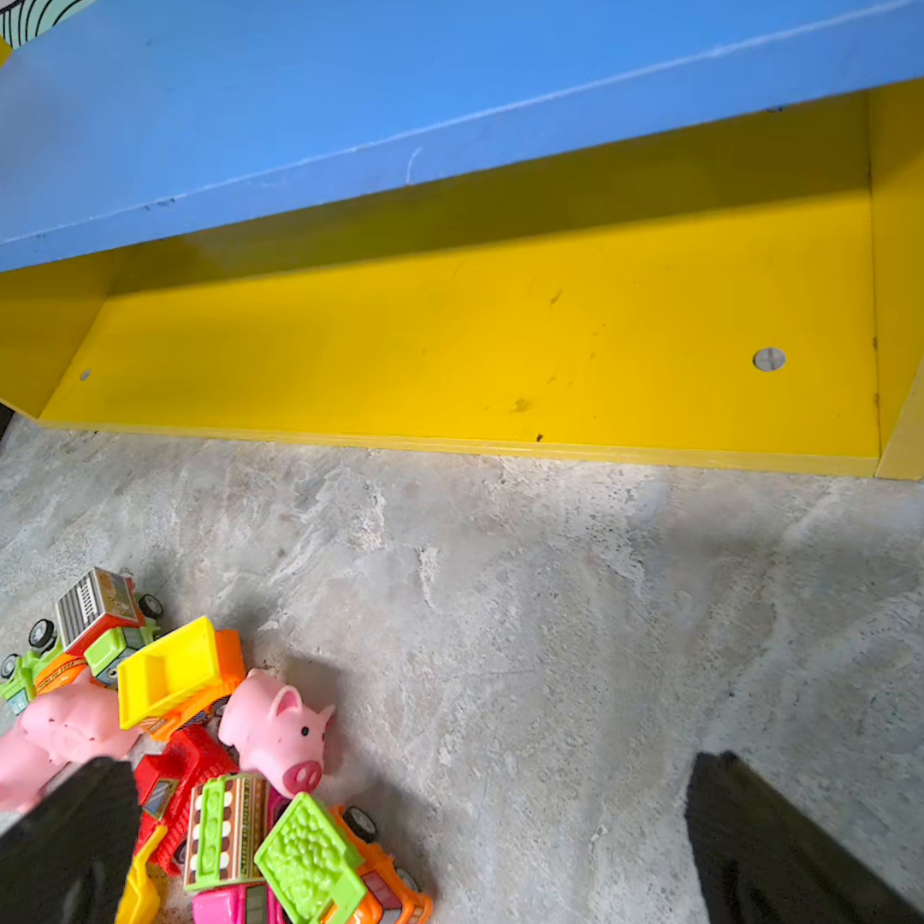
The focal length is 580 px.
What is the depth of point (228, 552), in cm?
28.2
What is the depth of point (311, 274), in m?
0.337
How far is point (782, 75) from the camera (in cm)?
9.4
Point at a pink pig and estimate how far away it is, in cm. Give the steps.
Position in the image: (269, 725)
Edges: (226, 707), (322, 758)
Size in pixels = sqrt((322 - 226)^2 + (758 - 707)^2) = 109 px
Actual size ≈ 4.0 cm
Distance from the camera = focal length * actual size / size in pixels = 580 * 4.0 / 109 = 21.3 cm
